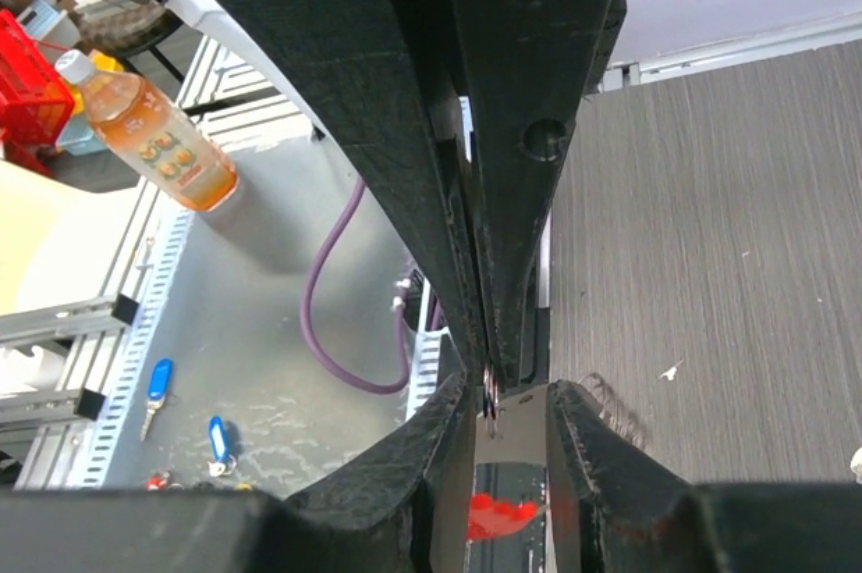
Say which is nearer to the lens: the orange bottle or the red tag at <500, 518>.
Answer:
red tag
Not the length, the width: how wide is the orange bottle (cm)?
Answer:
8.0
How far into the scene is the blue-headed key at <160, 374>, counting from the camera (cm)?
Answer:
63.6
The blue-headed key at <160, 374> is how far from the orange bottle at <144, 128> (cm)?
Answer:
26.1
